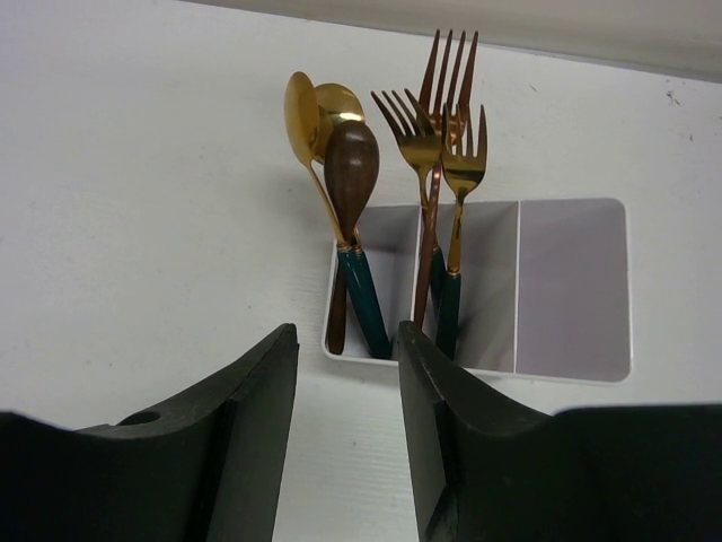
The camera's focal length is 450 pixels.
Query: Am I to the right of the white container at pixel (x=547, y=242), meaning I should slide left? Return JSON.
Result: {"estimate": false}
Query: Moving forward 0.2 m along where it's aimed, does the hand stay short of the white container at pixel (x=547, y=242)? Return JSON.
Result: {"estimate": false}
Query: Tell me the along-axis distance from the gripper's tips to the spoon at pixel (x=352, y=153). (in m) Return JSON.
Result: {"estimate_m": 0.131}
